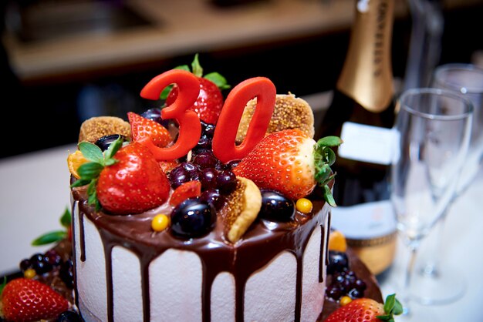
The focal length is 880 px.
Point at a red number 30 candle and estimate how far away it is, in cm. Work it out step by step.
Position in the image: (235, 116)
Edges: (221, 160), (265, 78)
Apparent size = √((265 - 221)² + (160 - 78)²) = 93 px
Physical size ≈ 5.6 cm
Depth = focal length · physical size / apparent size = 880 · 5.6 / 93 = 53.0 cm
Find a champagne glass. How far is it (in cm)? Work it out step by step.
Position in the image: (426, 167)
Edges: (405, 315), (437, 91)
Apparent size = √((437 - 405)² + (315 - 91)²) = 226 px
Physical size ≈ 16.8 cm
Depth = focal length · physical size / apparent size = 880 · 16.8 / 226 = 65.4 cm
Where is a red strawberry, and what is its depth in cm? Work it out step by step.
Position in the image: (289, 163)
Edges: (233, 169), (332, 162)
Apparent size = √((332 - 233)² + (169 - 162)²) = 99 px
Physical size ≈ 5.8 cm
Depth = focal length · physical size / apparent size = 880 · 5.8 / 99 = 51.6 cm
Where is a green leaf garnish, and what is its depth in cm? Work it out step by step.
Position in the image: (325, 165)
Edges: (325, 136), (330, 205)
Apparent size = √((330 - 325)² + (205 - 136)²) = 69 px
Physical size ≈ 4.0 cm
Depth = focal length · physical size / apparent size = 880 · 4.0 / 69 = 51.0 cm
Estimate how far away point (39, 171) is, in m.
0.828
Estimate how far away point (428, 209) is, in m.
0.662
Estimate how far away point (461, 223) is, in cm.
75.5
